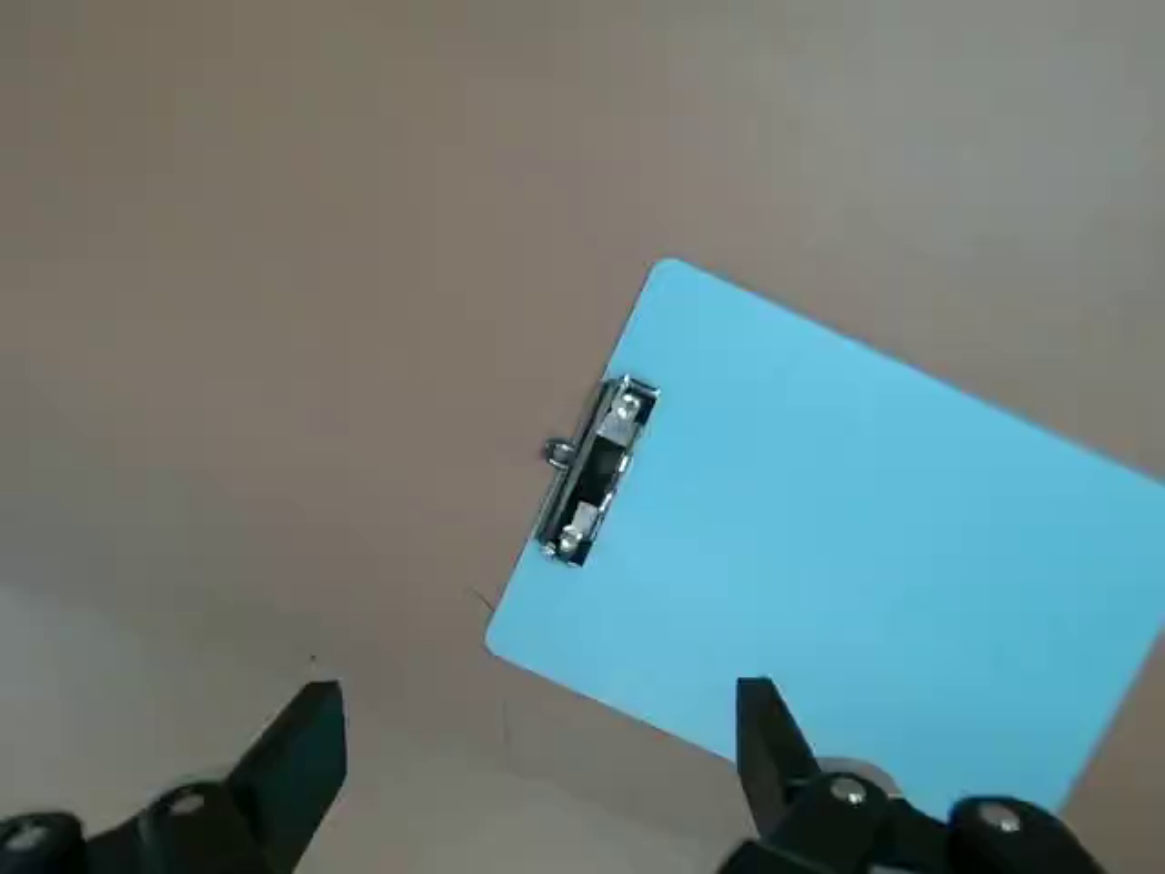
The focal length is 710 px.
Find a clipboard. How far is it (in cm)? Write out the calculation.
Location: (856, 528)
Edges: (580, 454), (1120, 703)
Apparent size = √((1120 − 580)² + (703 − 454)²) = 595 px
True size ≈ 29.4 cm
Depth = focal length × true size ÷ apparent size = 710 × 29.4 ÷ 595 = 35.1 cm
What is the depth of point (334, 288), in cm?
34.8
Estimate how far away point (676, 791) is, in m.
0.364
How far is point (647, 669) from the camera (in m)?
0.359
